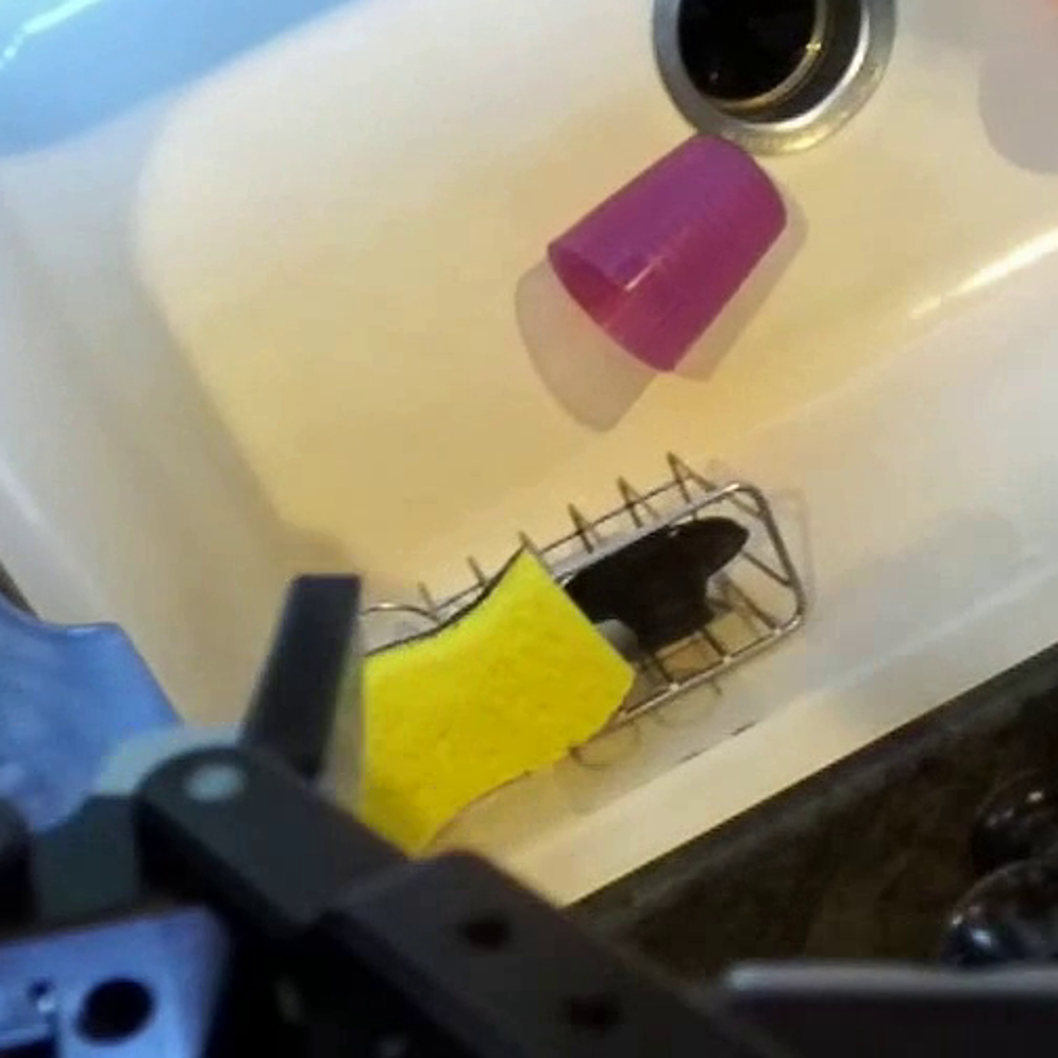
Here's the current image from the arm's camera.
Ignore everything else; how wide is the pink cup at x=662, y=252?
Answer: 92 mm
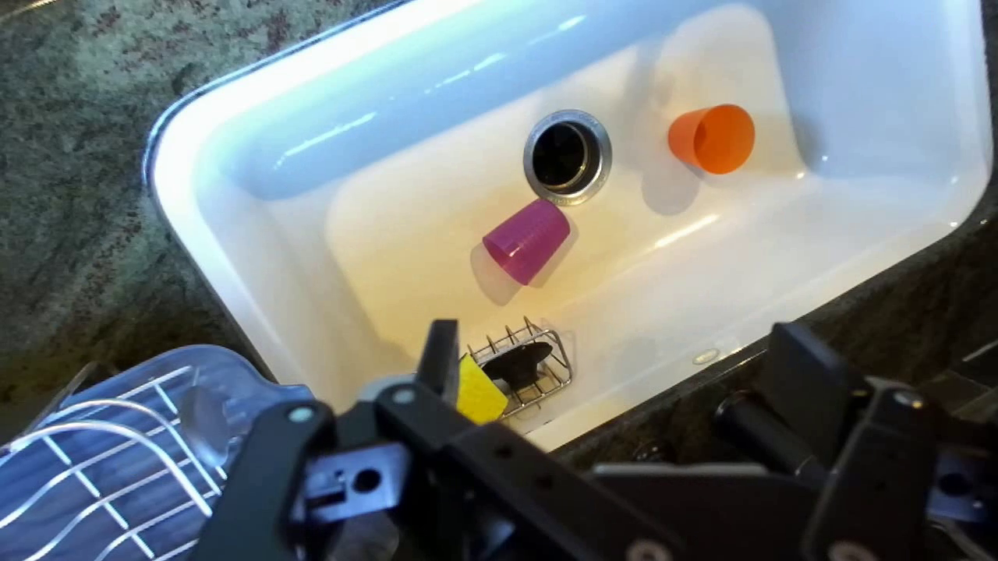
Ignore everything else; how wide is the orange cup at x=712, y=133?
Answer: 94 mm
